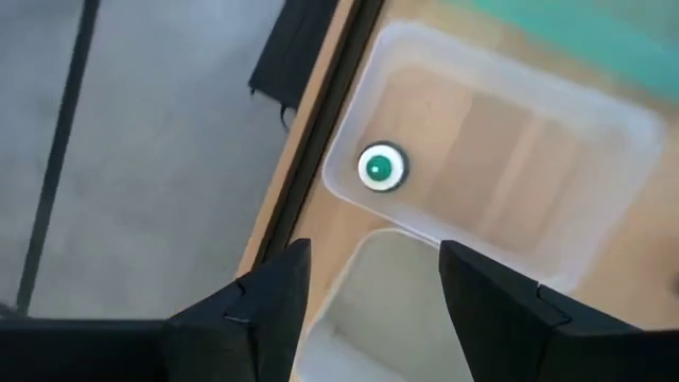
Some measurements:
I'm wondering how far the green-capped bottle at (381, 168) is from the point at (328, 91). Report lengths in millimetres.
It comes to 122 mm.
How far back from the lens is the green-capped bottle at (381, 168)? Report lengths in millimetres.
203 mm, roughly.
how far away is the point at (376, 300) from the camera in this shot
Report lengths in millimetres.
Somewhere near 309 mm.
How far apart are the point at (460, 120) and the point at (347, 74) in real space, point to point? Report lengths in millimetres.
Roughly 102 mm.
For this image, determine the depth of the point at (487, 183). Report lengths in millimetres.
Approximately 284 mm.
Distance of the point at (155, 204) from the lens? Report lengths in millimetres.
Roughly 1337 mm from the viewpoint.
